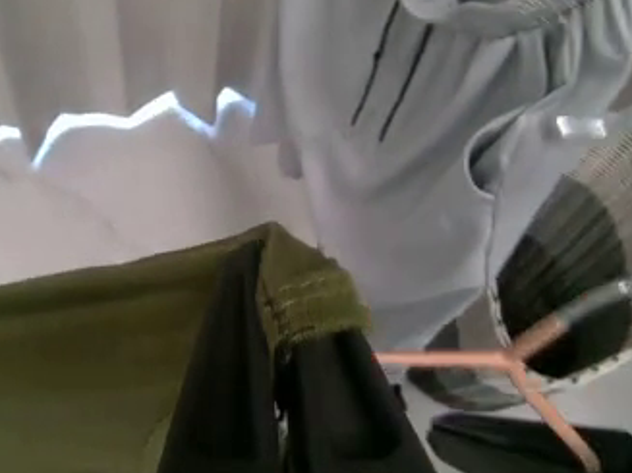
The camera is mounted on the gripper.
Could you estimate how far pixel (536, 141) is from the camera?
47.5 centimeters

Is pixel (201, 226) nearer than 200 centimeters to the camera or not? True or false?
True

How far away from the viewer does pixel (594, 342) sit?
118.3 centimeters

